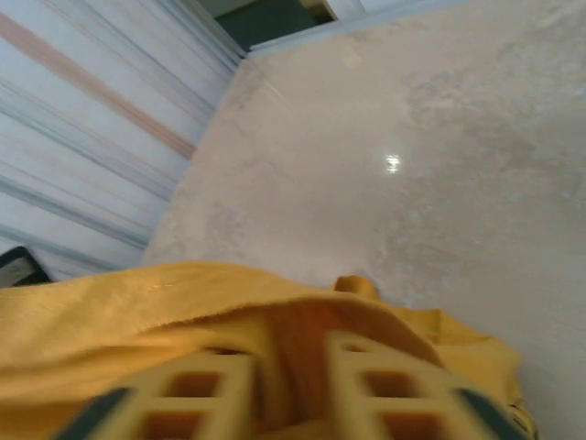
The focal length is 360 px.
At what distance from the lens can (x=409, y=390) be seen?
6.6 centimetres

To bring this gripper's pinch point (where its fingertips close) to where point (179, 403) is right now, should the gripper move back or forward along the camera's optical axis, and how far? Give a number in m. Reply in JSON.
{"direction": "back", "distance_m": 0.034}

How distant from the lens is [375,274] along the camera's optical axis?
37.7 cm

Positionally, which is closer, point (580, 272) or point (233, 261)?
point (580, 272)

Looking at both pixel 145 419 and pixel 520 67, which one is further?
pixel 520 67

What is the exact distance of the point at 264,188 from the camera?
55.5cm

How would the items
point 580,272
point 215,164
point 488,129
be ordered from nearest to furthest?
point 580,272
point 488,129
point 215,164

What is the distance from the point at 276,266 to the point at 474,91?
31.0cm

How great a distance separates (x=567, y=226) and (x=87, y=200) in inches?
28.61

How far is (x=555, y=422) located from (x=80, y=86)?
30.87 inches

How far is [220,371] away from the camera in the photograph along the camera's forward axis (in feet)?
0.234

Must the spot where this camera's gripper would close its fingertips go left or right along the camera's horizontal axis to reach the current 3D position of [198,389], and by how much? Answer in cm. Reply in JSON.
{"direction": "left", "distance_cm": 2.0}

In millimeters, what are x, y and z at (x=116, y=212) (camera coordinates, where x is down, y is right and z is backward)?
(-11, -350, -721)

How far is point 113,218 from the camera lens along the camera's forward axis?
0.719m

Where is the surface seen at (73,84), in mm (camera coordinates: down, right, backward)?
(-237, -387, -637)

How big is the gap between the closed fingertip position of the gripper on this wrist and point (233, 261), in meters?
0.441

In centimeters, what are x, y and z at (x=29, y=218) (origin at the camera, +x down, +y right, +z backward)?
(0.1, -45.4, -62.1)

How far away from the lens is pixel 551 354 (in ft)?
0.862

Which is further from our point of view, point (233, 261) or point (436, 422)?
point (233, 261)

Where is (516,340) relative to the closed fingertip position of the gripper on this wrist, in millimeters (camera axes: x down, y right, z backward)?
(62, 176, -185)

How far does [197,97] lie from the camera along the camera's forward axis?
0.802 m

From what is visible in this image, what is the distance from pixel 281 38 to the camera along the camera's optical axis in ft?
2.385

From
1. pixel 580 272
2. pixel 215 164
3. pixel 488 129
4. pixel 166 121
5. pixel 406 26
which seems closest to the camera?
pixel 580 272

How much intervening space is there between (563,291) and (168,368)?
310 millimetres

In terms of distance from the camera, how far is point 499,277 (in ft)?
1.000

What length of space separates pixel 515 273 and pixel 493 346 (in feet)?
0.215

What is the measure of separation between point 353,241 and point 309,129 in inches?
8.44
